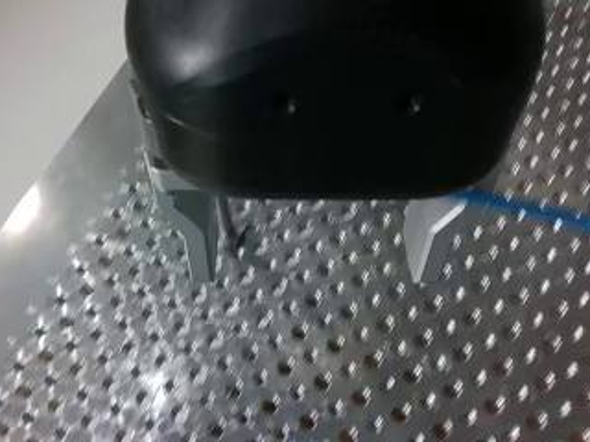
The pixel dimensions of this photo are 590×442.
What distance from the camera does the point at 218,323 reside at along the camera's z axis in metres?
0.297

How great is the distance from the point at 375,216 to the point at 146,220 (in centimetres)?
13.6

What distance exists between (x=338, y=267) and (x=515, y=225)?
0.103 meters

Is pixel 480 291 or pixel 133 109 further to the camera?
pixel 133 109

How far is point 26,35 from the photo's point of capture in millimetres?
1541

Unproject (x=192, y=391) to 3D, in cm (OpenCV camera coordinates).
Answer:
(-5.1, 8.6, 27.9)

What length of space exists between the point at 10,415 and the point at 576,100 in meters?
0.378

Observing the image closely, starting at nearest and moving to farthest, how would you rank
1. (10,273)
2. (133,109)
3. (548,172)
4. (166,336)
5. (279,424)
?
(279,424)
(166,336)
(10,273)
(548,172)
(133,109)

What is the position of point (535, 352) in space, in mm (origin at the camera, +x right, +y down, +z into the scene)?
(120, 66, 284)

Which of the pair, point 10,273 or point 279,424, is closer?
point 279,424

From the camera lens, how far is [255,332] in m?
0.294

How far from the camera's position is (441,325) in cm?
29.2

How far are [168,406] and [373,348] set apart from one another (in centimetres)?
10.7

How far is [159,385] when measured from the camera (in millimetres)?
280

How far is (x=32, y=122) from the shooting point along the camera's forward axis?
4.507 feet

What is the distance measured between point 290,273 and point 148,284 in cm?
8.0

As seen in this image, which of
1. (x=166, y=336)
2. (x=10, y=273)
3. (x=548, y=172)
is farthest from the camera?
(x=548, y=172)

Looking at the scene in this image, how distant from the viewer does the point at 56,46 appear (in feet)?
4.965

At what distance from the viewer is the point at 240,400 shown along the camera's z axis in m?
0.276

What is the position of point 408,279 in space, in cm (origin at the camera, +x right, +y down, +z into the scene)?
(6.1, 3.2, 30.6)

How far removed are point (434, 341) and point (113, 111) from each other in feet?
0.834

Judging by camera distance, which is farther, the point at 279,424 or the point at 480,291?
the point at 480,291

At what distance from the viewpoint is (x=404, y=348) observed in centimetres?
28.7
